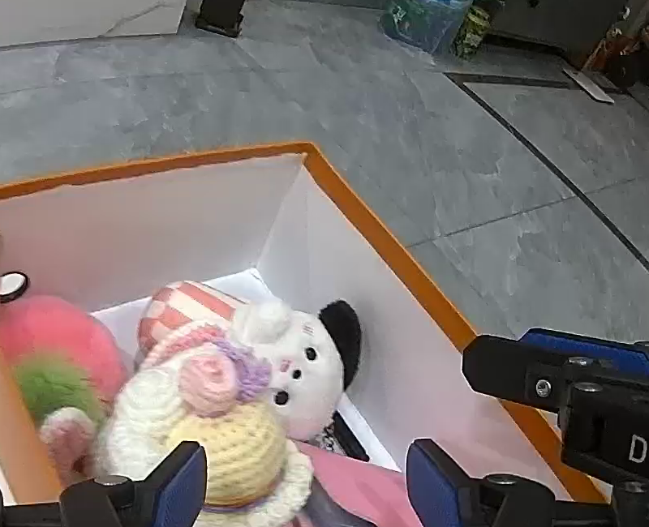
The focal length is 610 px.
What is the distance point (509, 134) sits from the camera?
1.88 meters

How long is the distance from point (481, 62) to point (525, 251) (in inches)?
48.00

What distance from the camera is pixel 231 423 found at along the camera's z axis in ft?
0.71

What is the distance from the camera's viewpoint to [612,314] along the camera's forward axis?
4.540 ft

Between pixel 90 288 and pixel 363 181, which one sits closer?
pixel 90 288

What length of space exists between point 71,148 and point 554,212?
1.25 meters

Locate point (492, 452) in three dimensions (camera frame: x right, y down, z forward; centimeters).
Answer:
(8.8, 9.7, 29.8)

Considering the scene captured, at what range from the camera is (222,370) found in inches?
8.86

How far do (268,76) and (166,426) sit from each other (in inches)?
55.80

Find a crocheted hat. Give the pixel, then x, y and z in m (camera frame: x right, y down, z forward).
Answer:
(227, 457), at (-0.035, 0.069, 0.209)

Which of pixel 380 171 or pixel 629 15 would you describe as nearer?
pixel 380 171

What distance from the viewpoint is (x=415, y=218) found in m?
1.32

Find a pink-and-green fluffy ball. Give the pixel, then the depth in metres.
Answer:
(56,353), 0.246 metres

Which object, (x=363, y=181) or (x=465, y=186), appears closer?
(x=363, y=181)

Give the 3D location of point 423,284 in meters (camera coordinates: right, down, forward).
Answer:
(0.051, 0.010, 0.315)

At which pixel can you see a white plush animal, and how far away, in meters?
(307, 369), 0.299 meters

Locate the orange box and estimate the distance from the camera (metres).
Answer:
(136, 169), 0.285 metres

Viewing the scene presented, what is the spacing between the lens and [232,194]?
347mm

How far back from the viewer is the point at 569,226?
1.61 metres

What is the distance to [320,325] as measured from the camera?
0.32 m

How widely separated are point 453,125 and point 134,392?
65.25 inches
